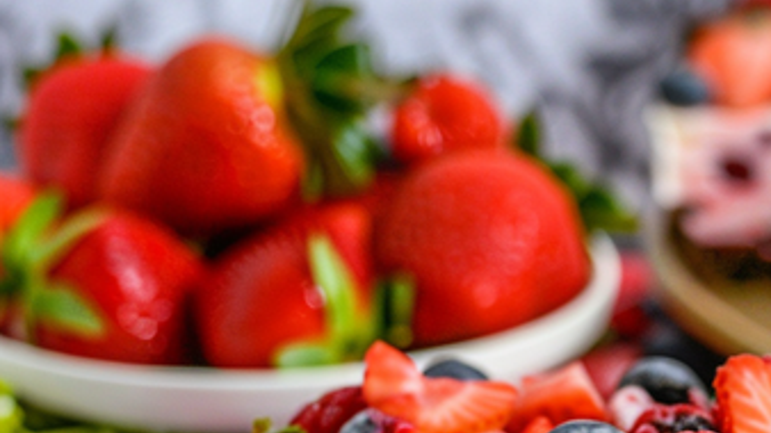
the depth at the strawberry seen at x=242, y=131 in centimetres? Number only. 38.4
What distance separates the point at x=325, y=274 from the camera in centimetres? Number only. 37.2
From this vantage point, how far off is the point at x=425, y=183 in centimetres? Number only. 39.3
